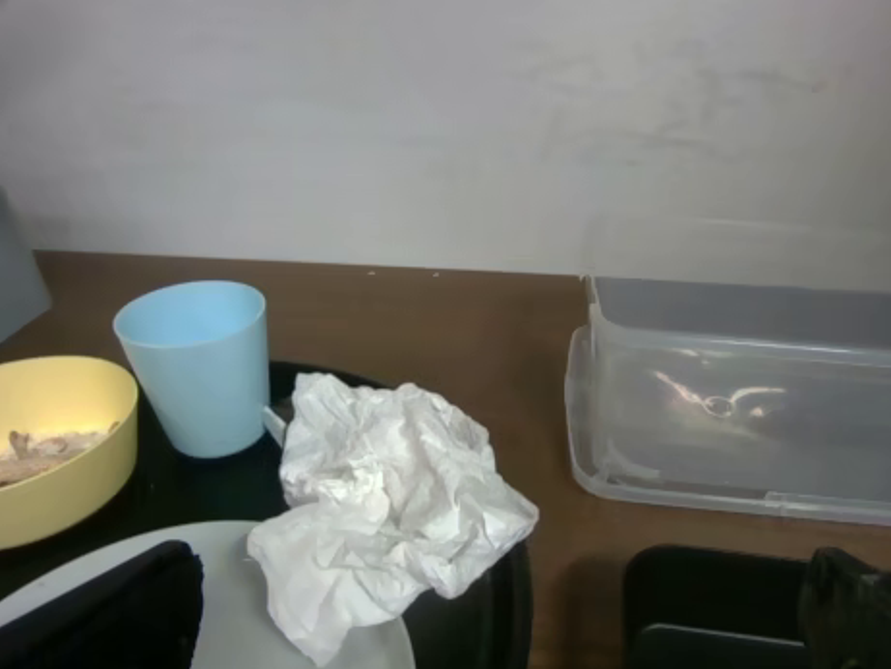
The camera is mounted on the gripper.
If this photo were mirrored left to right, would the yellow bowl near (x=45, y=395) end up on the left half?
Answer:
no
To keep clear of the light-blue cup, which way should the gripper head, left or right, from the camera's view?
Answer:
right
Scanning the gripper left-to-right across the camera view, does it line up with the light-blue cup before or after crossing where it is now?
Answer:
before
